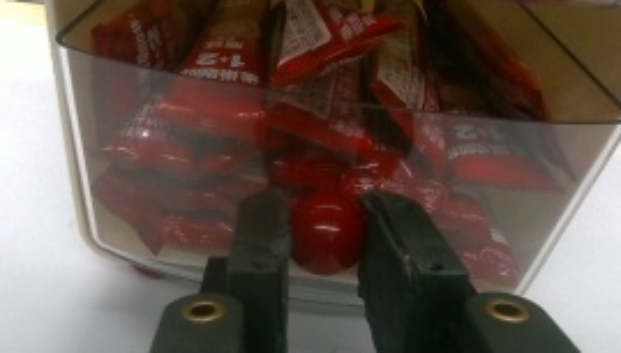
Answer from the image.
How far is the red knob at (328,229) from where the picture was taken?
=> ~8.9 centimetres.
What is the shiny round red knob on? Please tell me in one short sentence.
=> The red knob is on the front of the see-through container.
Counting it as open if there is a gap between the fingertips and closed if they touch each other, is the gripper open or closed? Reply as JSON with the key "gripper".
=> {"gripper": "open"}
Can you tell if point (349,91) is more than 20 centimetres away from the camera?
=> No.
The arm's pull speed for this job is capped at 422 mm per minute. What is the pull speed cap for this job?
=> 422 mm per minute
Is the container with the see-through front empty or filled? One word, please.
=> Filled
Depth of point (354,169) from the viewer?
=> ~10.2 centimetres.
